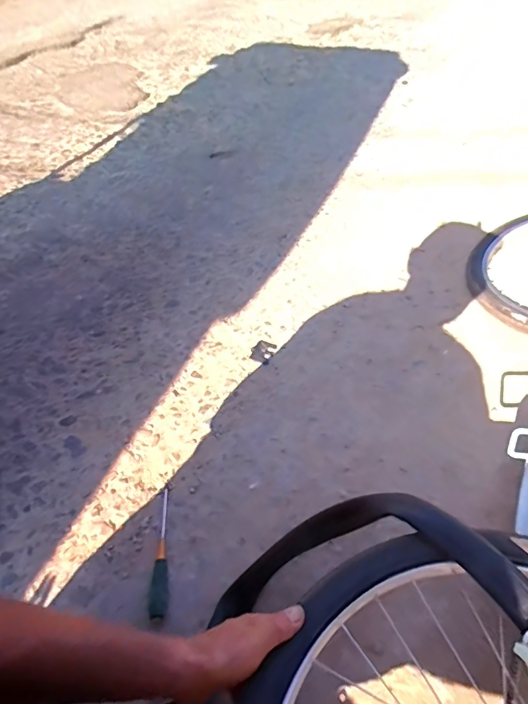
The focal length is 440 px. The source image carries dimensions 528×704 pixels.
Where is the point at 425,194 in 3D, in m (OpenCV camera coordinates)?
(0.496, -0.485, 1.365)

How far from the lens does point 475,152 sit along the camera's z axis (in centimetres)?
150.0

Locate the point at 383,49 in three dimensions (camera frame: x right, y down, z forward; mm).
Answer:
(606, -1532, 2251)

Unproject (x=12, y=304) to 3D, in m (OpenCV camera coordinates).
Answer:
(-0.635, -0.119, 1.120)

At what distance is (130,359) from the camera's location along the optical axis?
0.982 m

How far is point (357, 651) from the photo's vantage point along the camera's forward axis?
60.0 centimetres

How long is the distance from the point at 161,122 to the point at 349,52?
1121 mm

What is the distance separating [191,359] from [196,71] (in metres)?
1.976

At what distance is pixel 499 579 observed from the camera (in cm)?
46.0

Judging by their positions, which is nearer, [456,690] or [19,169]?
[456,690]

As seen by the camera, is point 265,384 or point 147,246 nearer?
point 265,384

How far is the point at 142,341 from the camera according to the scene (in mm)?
1014

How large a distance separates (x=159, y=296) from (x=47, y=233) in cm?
48.1

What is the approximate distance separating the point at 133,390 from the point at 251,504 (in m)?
0.351

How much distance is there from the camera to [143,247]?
1253 millimetres

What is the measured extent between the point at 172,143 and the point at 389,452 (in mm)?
1422

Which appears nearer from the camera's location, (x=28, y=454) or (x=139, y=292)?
(x=28, y=454)

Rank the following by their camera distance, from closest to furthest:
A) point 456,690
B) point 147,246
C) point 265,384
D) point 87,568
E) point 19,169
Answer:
point 456,690 < point 87,568 < point 265,384 < point 147,246 < point 19,169

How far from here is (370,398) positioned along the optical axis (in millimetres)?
877

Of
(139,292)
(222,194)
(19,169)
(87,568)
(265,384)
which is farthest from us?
(19,169)

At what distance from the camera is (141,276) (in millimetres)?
1167

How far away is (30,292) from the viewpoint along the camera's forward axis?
45.60 inches

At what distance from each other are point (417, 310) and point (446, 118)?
1.080 metres
